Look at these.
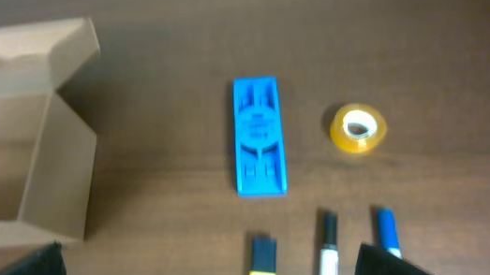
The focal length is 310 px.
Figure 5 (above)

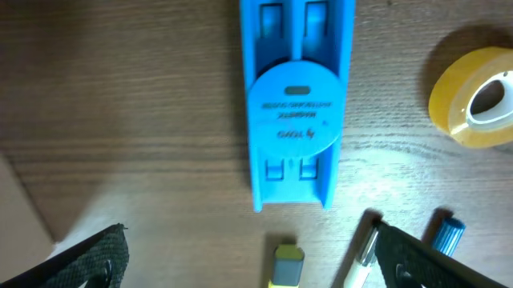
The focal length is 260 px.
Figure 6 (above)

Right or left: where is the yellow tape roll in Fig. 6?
Right.
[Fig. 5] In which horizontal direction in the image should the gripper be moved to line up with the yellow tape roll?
Right.
